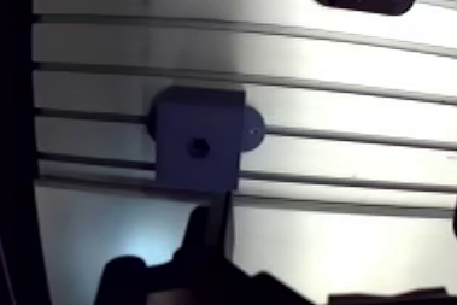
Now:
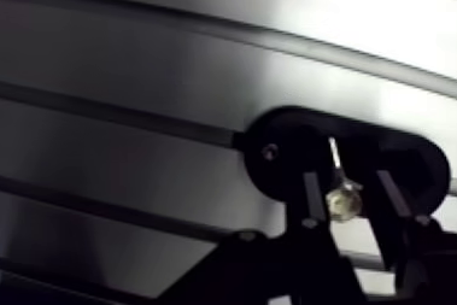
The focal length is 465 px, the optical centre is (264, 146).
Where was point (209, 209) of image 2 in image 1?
[294, 17]
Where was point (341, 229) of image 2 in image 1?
[363, 24]
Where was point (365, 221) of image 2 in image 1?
[375, 18]
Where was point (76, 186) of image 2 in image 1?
[221, 15]
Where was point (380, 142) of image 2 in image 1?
out of view
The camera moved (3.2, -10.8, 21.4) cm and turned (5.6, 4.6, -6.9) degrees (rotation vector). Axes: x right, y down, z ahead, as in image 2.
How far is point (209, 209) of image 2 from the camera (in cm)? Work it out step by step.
Same point in image 1: (294, 17)
Lens distortion: small
Without the rotation = (294, 17) rotated by (-5.6, -4.6, 6.9) degrees = (269, 67)
Disparity in y = 67 − 209 = -142 px
Pixels from centre = 67 − 146 = -79 px
Depth = (focal length × move down − pixels from centre × move ahead) / disparity = (465 × (-10.8) − (-79) × 21.4) / (-142) = (-5022 − (-1690.6)) / (-142) = -3331.4 / (-142) = 23.5 cm
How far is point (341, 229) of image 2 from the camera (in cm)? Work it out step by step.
Same point in image 1: (363, 24)
Lens distortion: too large to triangulate
Depth ≈ 23.4 cm
